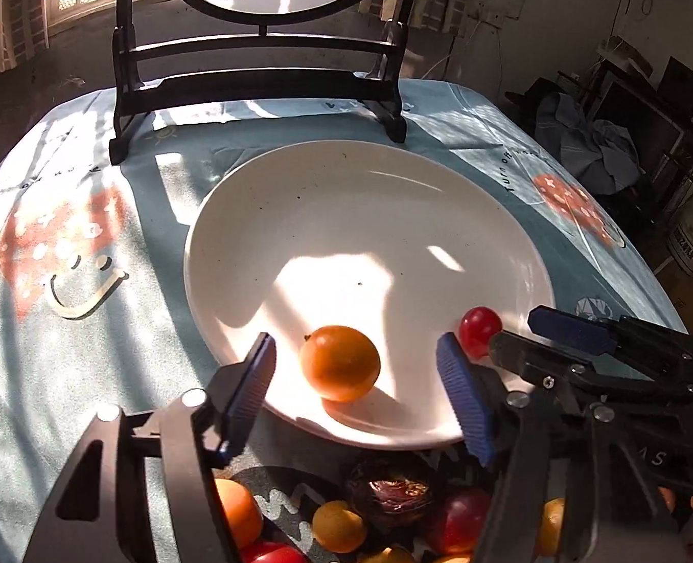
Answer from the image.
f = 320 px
Input: Camera distance of the point at column 183, row 108?
Output: around 34.6 centimeters
Input: Which object has the greater depth, the point at column 295, row 140 or the point at column 427, row 250?
Output: the point at column 295, row 140
Input: Need depth of the point at column 168, row 284 from the camera.
Output: around 18.8 centimeters
Input: Give the 3D distance separating the point at column 304, row 221 and the point at column 427, row 250.
Output: around 9.9 centimeters
Input: Straight-line distance, the point at column 295, row 140 to the point at column 610, row 327?
Output: around 33.0 centimeters
Input: What distance separates the point at column 168, row 284 from the point at column 183, row 108?
Output: around 30.7 centimeters
